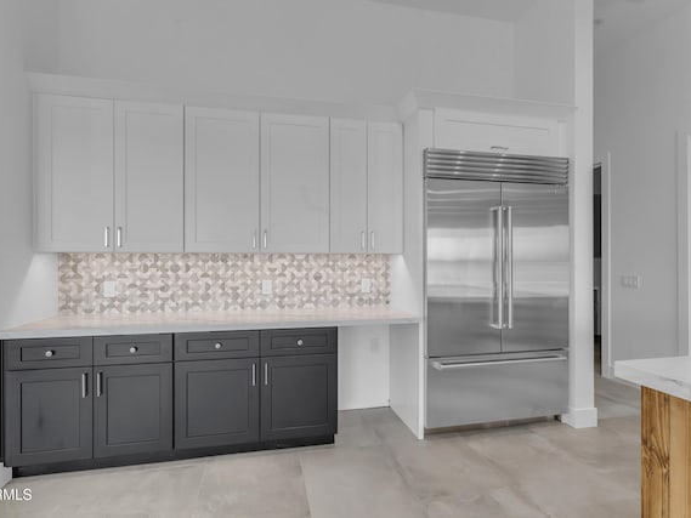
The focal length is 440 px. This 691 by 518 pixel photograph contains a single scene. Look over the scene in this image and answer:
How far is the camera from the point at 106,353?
259 centimetres

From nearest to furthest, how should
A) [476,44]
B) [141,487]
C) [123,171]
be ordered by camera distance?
[141,487] < [123,171] < [476,44]

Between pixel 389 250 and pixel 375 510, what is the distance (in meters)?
1.78

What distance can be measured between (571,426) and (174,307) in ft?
10.3

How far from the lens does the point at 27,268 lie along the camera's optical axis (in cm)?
273

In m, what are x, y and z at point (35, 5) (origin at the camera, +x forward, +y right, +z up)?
(2.88, -2.06, 1.69)

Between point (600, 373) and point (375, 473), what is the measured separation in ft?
11.7

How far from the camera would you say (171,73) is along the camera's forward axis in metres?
3.37

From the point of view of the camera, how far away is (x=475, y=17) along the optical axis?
13.1ft

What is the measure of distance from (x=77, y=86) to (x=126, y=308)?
1.54 metres

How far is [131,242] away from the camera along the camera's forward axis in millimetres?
2914

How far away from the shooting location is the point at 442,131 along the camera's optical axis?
3196mm

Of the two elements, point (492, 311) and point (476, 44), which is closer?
point (492, 311)

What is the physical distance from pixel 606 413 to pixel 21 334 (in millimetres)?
4248

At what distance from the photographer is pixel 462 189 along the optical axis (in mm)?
3158

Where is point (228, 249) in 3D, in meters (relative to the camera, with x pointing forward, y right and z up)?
(3.08, -0.82, 0.07)

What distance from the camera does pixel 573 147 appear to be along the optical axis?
343cm

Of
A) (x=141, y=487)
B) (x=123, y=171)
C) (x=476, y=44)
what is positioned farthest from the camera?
(x=476, y=44)

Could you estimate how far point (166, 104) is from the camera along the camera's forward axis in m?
2.97

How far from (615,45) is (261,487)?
534cm

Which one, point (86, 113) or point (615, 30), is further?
point (615, 30)

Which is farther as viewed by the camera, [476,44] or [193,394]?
[476,44]

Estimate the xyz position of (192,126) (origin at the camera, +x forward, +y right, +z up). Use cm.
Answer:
(302, -106, 91)
